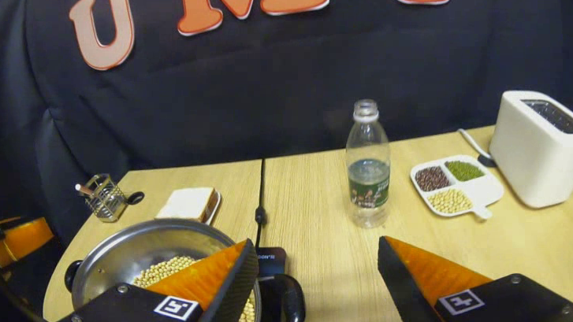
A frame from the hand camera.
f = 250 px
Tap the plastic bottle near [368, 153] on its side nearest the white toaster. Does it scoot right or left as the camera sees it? Left
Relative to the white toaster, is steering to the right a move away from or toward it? Toward
